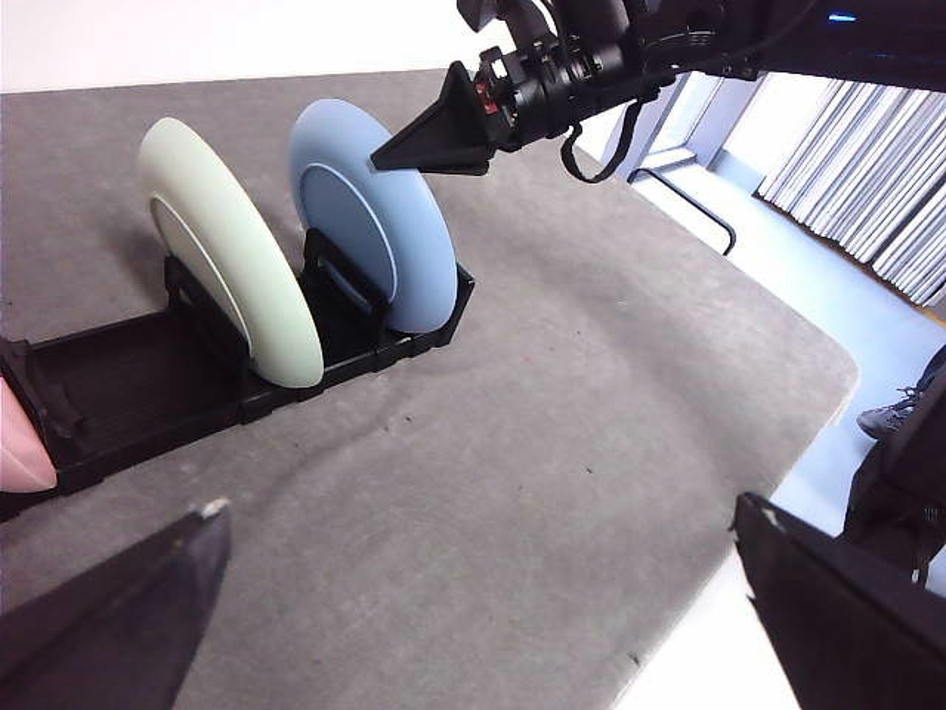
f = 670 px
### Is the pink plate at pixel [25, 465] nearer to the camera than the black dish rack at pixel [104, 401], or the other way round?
The pink plate

